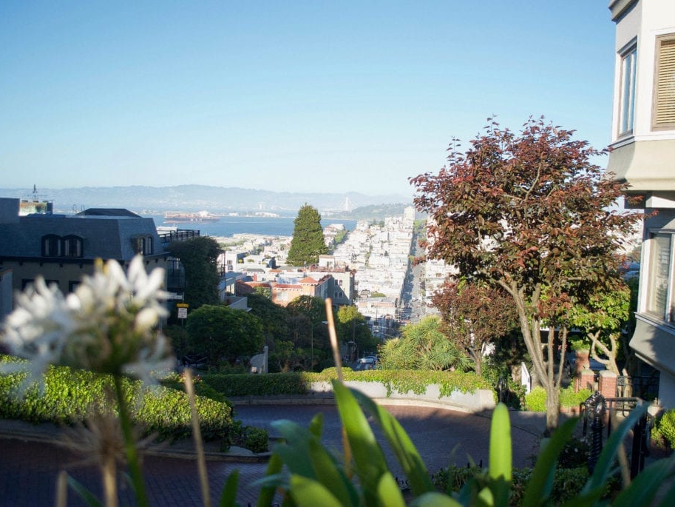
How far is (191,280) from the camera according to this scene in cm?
3470

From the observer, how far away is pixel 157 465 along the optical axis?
926 centimetres

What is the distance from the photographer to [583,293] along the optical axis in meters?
9.43

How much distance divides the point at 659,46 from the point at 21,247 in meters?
26.7

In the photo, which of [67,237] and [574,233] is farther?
[67,237]

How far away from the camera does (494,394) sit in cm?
1678

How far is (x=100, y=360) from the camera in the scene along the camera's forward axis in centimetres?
126

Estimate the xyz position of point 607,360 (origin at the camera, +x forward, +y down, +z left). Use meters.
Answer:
(15.92, 2.59, -6.56)

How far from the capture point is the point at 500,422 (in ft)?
7.52

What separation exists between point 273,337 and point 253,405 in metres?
16.3

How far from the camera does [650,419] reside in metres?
9.61

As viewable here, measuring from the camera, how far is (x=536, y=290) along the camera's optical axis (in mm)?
8732

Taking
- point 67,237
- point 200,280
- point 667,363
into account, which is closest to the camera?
point 667,363

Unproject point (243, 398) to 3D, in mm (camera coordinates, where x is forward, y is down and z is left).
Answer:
(18395, 4044, 2618)

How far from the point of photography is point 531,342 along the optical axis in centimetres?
869

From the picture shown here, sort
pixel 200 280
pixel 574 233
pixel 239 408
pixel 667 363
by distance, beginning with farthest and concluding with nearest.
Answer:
1. pixel 200 280
2. pixel 239 408
3. pixel 667 363
4. pixel 574 233

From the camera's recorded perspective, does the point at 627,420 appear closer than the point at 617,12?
Yes

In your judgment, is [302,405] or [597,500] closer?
[597,500]

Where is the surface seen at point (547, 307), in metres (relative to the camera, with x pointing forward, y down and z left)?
(8.44, 0.70, -2.71)

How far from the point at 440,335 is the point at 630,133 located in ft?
44.9

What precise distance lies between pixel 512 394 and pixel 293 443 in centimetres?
1652

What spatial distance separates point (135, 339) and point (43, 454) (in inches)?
348

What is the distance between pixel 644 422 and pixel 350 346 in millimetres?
40599
